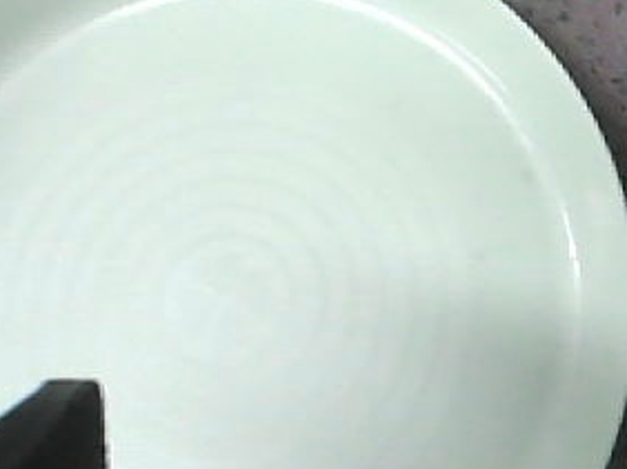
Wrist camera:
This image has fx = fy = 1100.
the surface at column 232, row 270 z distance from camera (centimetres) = 27
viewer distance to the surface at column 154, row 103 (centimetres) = 28
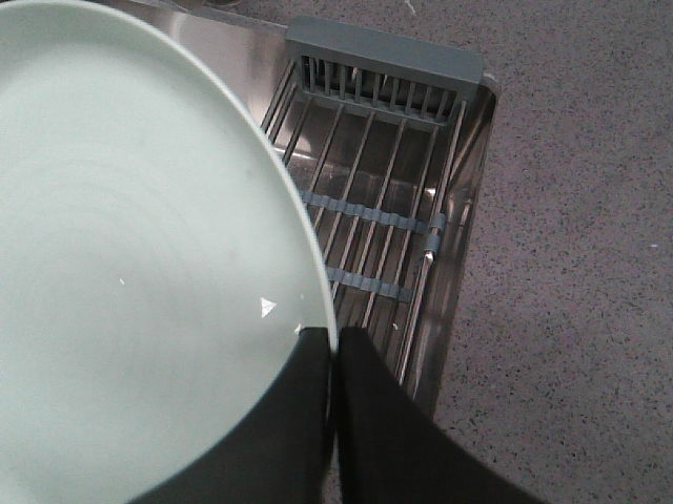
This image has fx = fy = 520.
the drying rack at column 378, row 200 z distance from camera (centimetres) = 50
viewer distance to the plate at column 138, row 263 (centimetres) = 15
